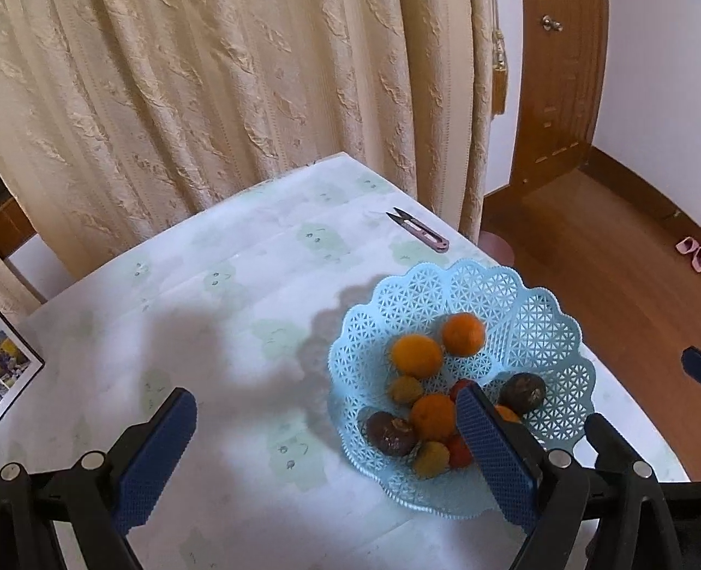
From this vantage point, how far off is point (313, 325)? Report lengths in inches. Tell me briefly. The z-distance from the camera to point (313, 325) is 13.2 inches.
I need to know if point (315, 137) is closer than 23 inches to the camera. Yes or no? No
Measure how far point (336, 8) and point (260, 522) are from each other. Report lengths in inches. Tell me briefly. The direct distance between point (336, 8) and point (260, 522) works out to 31.6 inches.
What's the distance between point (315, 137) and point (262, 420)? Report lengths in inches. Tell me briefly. Measured in 3D, the distance from point (315, 137) to point (262, 420) is 27.8 inches.
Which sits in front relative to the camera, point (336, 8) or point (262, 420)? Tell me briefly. Comparing point (336, 8) with point (262, 420), the nearer to the camera is point (262, 420).
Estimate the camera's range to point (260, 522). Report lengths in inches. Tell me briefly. The distance from the camera to point (260, 522) is 8.3 inches.
